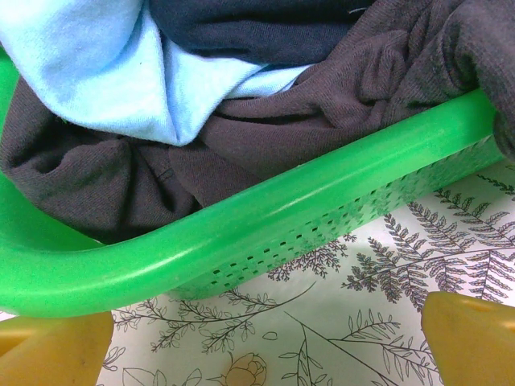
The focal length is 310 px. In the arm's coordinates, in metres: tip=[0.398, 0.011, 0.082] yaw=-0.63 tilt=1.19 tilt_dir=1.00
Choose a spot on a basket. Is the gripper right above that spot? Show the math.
Basket: pixel (58, 273)
Where the gripper would land: (286, 364)
Offset right in the picture ≈ -0.046 m
Offset up in the picture ≈ -0.001 m
Picture right, in the arm's axes = (cos(yaw), sin(yaw)) = (cos(-0.63), sin(-0.63)) = (0.808, -0.589)
Picture up, in the arm's axes = (-sin(yaw), cos(yaw)) = (0.589, 0.808)
Move = offset right × picture right + offset up × picture up = -0.046 × (0.808, -0.589) + (-0.001) × (0.589, 0.808) = (-0.038, 0.026) m
New position = tip + move = (0.398, 0.011) + (-0.038, 0.026) = (0.360, 0.037) m
Distance to move = √((-0.038)² + 0.026²) = 0.046 m
Lined up (within 0.02 m)? 0.046 ≥ 0.02, so no
